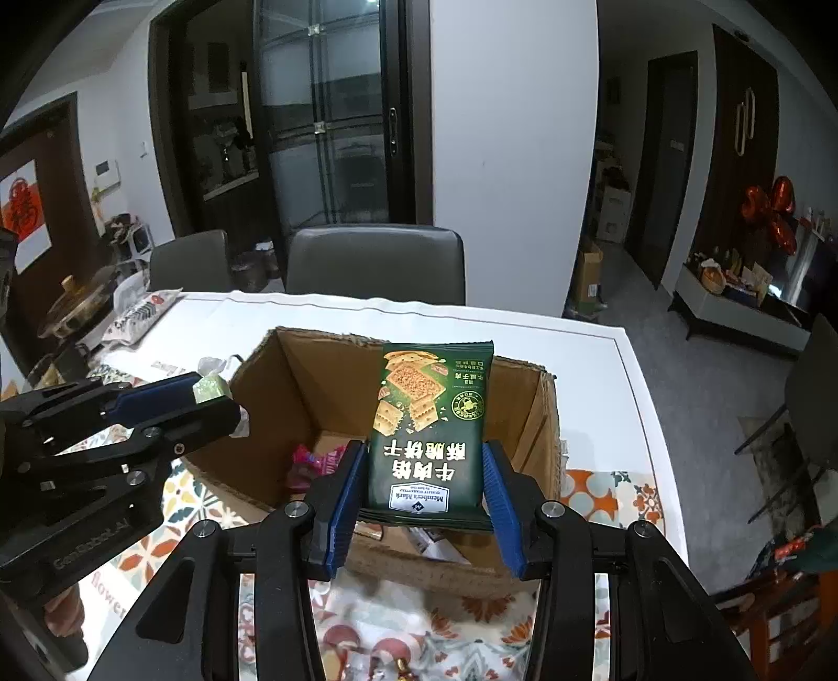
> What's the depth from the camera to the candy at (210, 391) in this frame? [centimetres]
~14 cm.
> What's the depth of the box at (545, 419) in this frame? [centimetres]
~21 cm.
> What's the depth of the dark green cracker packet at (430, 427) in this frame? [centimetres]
~12 cm.
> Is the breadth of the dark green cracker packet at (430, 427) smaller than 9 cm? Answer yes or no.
Yes.
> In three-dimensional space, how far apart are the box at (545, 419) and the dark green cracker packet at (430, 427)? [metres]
~0.12 m.
